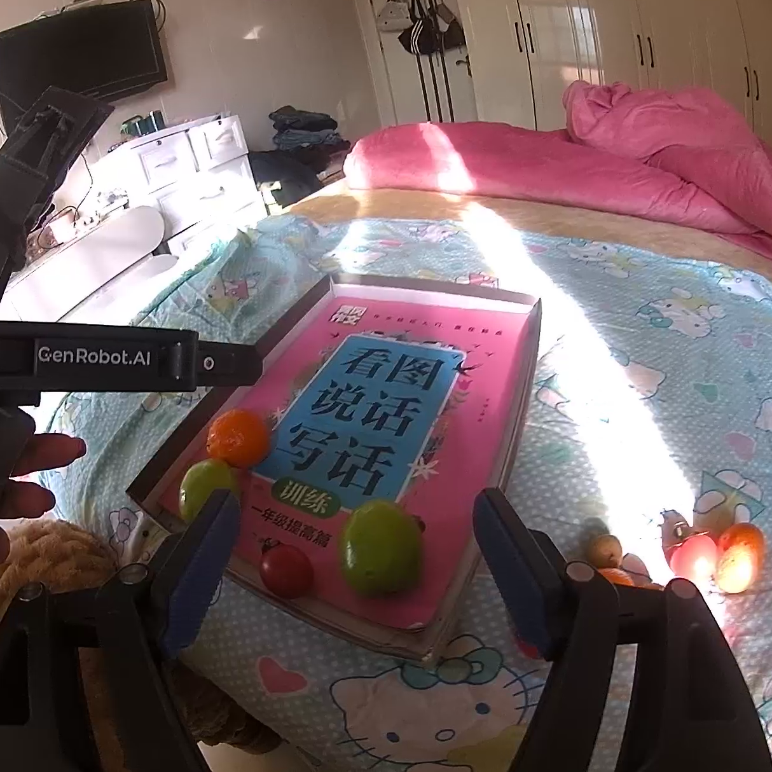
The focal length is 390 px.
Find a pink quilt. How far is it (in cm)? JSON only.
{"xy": [641, 153], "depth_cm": 58.7}
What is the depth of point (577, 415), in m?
0.258
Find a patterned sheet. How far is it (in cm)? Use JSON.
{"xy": [687, 388], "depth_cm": 24.8}
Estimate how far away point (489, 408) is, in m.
0.272
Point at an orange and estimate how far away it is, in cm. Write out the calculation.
Location: (238, 434)
Edge pixels: (209, 426), (269, 450)
Size in pixels = sqrt((269 - 209)^2 + (450 - 426)^2) = 65 px
Actual size: about 4.5 cm
Distance from the camera = focal length * actual size / size in pixels = 390 * 4.5 / 65 = 27.0 cm
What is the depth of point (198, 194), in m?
1.276
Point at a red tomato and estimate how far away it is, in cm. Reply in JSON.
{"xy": [287, 572], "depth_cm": 18.6}
